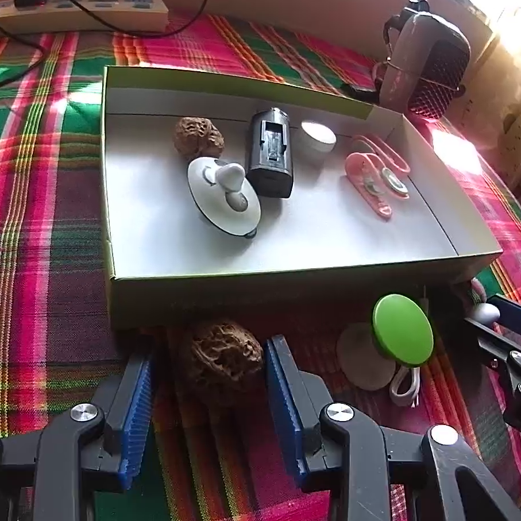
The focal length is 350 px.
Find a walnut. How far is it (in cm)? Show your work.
Position in the image: (198, 138)
Endpoints: (173, 140), (221, 134)
Size in the image = sqrt((221 - 173)^2 + (140 - 134)^2) = 48 px
True size ≈ 2.6 cm
Distance = focal length * true size / size in the image = 350 * 2.6 / 48 = 19.0 cm
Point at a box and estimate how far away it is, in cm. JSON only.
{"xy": [319, 244], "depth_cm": 18.3}
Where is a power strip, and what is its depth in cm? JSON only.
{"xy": [131, 13], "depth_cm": 30.2}
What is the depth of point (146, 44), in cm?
29.9
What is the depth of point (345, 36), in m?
0.48
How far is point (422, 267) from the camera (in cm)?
14.9
